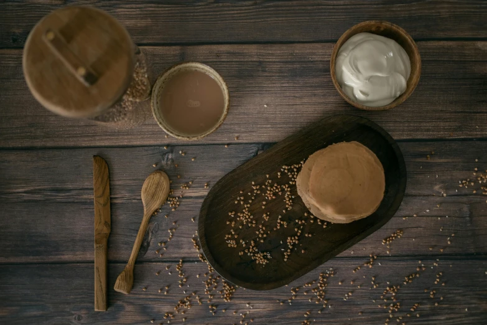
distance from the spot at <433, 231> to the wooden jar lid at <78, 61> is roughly 49 cm
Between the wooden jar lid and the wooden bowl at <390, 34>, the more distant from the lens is the wooden bowl.
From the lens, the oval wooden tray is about 68 cm away.
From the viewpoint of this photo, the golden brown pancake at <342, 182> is 63 cm away.
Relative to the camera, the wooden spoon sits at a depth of 68 cm.
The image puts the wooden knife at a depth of 68 cm.
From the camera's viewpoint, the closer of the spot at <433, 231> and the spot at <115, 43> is the spot at <115, 43>.
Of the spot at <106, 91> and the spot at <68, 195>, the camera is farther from the spot at <68, 195>.
